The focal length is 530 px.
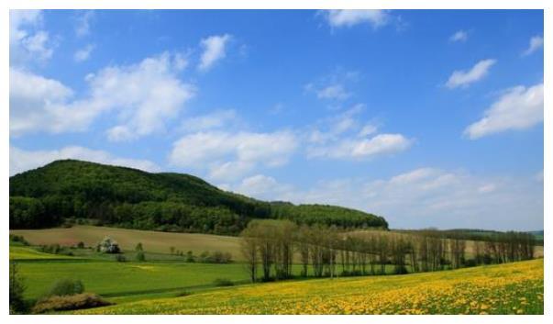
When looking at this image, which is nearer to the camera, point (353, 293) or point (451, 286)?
point (451, 286)

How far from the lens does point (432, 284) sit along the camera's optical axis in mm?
29141

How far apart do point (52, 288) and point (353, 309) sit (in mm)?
39919

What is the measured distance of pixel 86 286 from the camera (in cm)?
6706

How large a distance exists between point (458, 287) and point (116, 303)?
34.3 metres

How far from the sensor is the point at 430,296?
20469 mm

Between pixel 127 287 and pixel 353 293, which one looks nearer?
pixel 353 293

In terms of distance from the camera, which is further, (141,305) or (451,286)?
(141,305)

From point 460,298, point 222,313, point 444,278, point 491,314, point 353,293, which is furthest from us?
point 444,278

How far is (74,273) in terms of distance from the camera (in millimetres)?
76812

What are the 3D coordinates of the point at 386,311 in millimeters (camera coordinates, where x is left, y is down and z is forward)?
(-3642, 4947, 17469)

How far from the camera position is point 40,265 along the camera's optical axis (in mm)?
79625

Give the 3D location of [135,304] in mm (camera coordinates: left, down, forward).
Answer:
(10820, 10890, 40438)

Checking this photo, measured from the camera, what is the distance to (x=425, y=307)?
17828 millimetres

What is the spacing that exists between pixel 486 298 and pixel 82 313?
24.7 metres

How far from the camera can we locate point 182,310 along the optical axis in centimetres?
2777

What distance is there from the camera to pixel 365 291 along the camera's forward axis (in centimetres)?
3312

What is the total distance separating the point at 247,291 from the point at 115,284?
2824 cm

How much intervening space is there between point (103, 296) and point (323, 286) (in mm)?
27643

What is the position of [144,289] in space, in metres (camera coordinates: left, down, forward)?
(16.54, 15.97, 66.12)

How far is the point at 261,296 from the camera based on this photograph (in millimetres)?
36875

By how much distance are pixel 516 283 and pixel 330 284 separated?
28.9 metres

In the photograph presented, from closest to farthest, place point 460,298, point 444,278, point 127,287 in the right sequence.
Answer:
point 460,298
point 444,278
point 127,287
